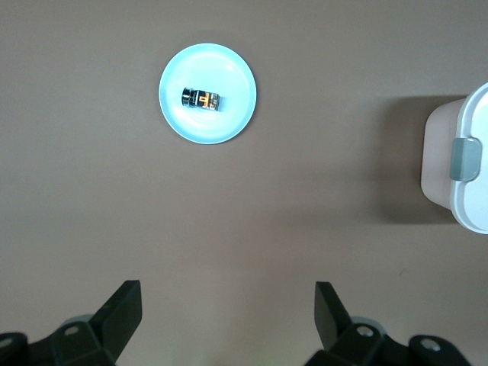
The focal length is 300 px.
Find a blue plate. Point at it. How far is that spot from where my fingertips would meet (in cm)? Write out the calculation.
Where the fingertips would meet: at (227, 298), depth ≈ 16.4 cm
Blue plate: at (210, 68), depth ≈ 56.4 cm
Forward = object depth − fingertip depth = 56.4 − 16.4 = 40.0 cm
Right of the fingertips ≈ -5.8 cm
Down from the fingertips ≈ -28.8 cm
Total distance = √(forward² + right² + down²) = √(40.0² + (-5.8)² + (-28.8)²) = 49.6 cm
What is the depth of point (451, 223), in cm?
61.4
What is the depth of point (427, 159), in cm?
56.4
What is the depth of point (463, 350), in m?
0.659
